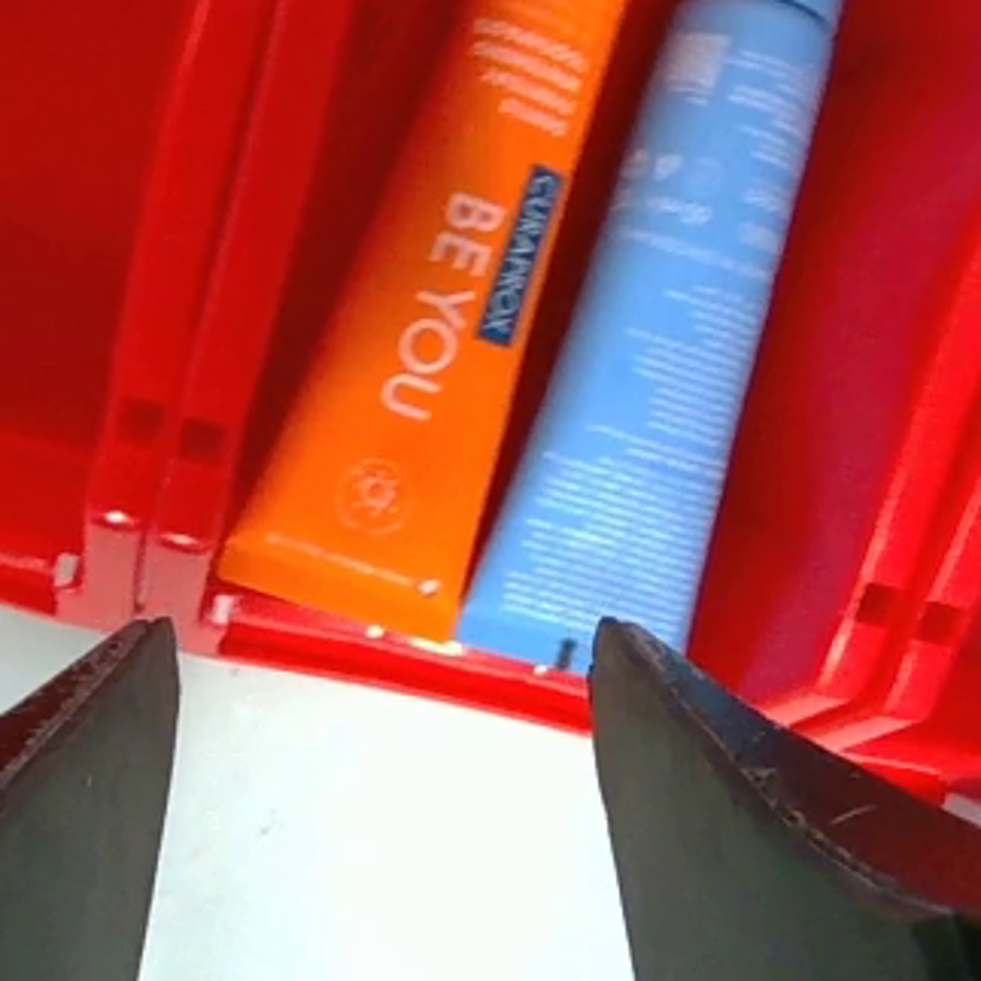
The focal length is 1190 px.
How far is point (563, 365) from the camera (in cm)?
22.5
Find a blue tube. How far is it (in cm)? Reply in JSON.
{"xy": [602, 529], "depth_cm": 22.4}
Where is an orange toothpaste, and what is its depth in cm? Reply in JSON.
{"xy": [365, 508], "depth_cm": 21.3}
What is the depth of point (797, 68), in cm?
21.1
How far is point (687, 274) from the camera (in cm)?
21.6
